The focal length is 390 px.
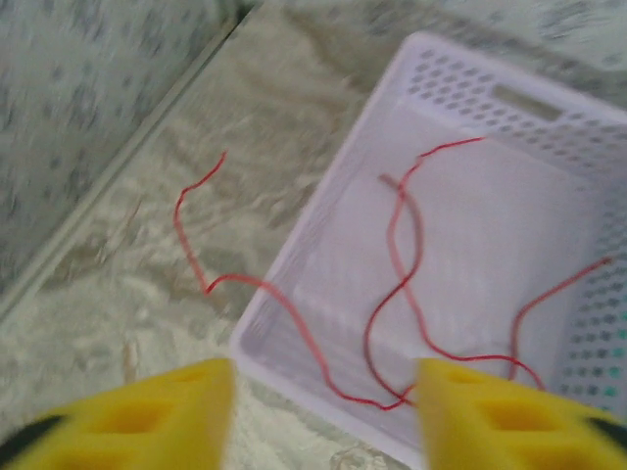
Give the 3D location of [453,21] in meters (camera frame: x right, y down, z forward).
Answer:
(0.142, -0.226, 0.401)

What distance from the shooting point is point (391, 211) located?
1.245 feet

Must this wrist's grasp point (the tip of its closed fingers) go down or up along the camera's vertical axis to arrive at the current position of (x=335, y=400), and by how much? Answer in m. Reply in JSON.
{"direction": "down", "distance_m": 0.102}

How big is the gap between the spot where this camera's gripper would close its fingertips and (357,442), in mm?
253

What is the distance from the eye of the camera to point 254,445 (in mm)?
304

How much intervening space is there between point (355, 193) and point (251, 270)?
127 mm

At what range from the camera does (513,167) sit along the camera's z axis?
1.322 feet

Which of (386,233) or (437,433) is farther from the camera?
(386,233)

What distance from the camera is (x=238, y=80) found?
17.19 inches

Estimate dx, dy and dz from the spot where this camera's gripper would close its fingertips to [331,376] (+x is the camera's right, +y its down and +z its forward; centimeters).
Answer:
(1.0, 8.3, 22.9)

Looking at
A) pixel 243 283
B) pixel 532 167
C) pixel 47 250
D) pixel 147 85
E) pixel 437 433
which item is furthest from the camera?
pixel 147 85

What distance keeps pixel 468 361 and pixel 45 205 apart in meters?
0.434

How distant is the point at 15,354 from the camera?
0.321 m

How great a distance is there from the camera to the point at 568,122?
35.5cm

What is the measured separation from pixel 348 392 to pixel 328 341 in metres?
0.044

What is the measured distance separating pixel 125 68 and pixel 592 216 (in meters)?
0.509

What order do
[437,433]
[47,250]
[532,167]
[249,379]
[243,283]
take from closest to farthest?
[437,433], [249,379], [243,283], [47,250], [532,167]

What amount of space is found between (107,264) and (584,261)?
45.1 centimetres

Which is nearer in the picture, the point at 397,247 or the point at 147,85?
the point at 397,247

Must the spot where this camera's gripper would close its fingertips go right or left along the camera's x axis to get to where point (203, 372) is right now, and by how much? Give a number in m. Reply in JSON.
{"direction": "left", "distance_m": 0.026}

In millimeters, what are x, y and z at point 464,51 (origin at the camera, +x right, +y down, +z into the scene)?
(136, -171, 354)

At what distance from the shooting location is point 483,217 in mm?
381

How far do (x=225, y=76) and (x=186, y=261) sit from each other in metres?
0.222

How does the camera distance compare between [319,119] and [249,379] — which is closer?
[249,379]

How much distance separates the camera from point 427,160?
15.83 inches

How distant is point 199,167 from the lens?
1.291 feet

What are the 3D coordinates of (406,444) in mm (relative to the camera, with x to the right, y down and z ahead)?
(71, 168, 307)
